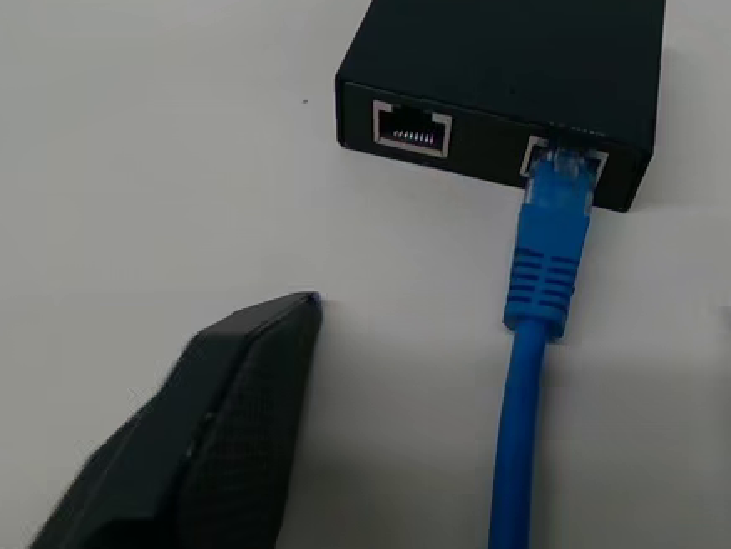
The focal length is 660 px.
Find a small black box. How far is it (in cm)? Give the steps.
Location: (487, 56)
Opposite edges: (356, 34), (656, 104)
Apparent span = sqrt((656 - 356)^2 + (104 - 34)^2) = 308 px
Real span: about 5.4 cm
Depth = focal length * real span / apparent span = 660 * 5.4 / 308 = 11.6 cm
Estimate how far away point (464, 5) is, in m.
0.124
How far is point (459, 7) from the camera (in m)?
0.124
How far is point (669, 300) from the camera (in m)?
0.117
